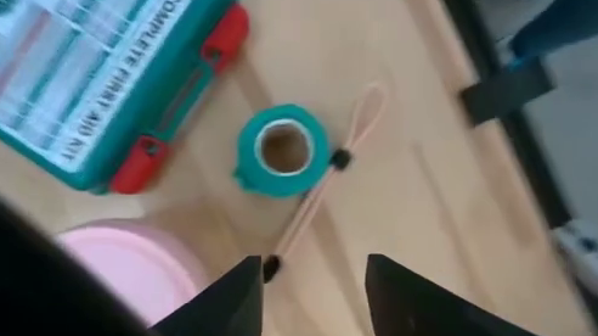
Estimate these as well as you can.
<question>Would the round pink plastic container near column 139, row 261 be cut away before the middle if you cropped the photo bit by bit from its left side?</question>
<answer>Yes</answer>
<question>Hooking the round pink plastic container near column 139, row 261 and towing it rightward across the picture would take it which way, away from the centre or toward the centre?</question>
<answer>Toward the centre</answer>
